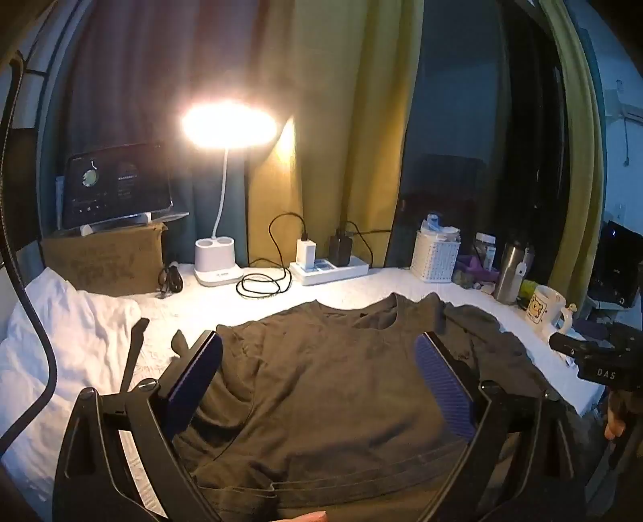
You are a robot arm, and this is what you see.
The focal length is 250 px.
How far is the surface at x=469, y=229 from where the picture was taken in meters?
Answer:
0.681
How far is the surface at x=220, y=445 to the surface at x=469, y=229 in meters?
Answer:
0.816
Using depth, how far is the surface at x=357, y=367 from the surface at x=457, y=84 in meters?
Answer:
1.036
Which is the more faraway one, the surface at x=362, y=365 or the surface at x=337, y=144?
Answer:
surface at x=337, y=144
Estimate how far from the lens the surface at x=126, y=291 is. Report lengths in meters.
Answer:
0.368
